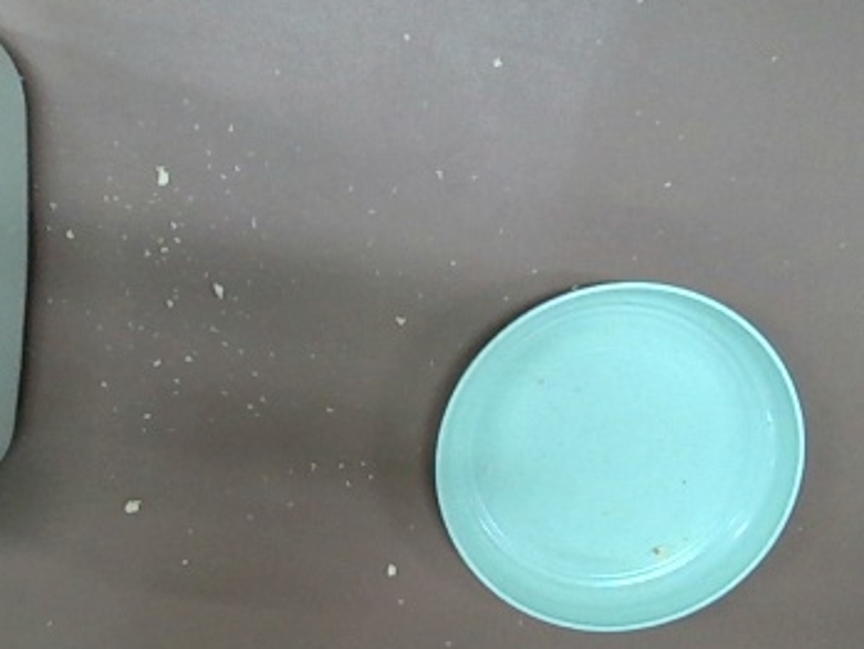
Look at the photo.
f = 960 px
Operator: For a two-finger grasp, how wide is the mint-green plate? A rough figure will do. Reply in plain English.
Robot: The estimated width of the mint-green plate is 0.20m.
